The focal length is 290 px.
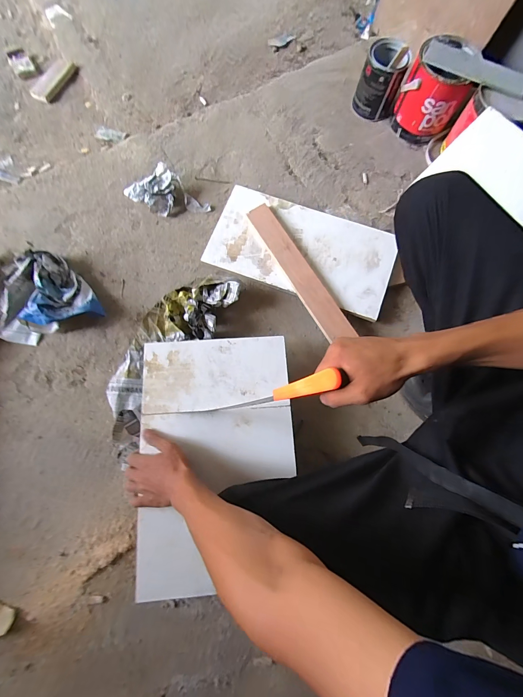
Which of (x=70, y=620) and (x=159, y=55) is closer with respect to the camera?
(x=70, y=620)

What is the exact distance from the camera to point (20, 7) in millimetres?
912

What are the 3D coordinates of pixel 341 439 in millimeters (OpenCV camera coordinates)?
(176, 198, 634)

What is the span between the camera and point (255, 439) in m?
0.52

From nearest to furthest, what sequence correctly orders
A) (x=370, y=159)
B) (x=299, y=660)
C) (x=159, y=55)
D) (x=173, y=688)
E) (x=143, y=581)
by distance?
1. (x=299, y=660)
2. (x=143, y=581)
3. (x=173, y=688)
4. (x=370, y=159)
5. (x=159, y=55)

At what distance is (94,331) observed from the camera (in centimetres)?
64.8

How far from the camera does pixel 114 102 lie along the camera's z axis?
2.745 ft

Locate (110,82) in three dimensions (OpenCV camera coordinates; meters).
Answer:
(-0.443, -0.783, 0.853)

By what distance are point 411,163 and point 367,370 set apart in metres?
0.79

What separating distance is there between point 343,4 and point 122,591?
180.4cm

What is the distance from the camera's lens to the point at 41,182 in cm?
73.7

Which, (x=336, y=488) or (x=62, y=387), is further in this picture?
(x=62, y=387)

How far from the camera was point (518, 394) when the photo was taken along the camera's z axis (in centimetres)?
37.3

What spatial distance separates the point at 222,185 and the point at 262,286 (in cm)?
30.2

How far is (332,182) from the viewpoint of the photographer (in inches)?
30.27

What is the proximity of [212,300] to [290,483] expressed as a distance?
392 millimetres

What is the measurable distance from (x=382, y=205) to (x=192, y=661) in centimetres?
107.0

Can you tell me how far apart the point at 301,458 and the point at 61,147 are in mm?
1019

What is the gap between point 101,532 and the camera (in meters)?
0.56

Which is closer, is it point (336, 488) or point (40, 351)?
point (336, 488)

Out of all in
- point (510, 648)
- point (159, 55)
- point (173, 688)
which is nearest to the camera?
point (510, 648)

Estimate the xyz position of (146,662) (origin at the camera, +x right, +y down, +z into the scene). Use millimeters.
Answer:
(-206, 564, 521)

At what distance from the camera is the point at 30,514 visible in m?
0.56
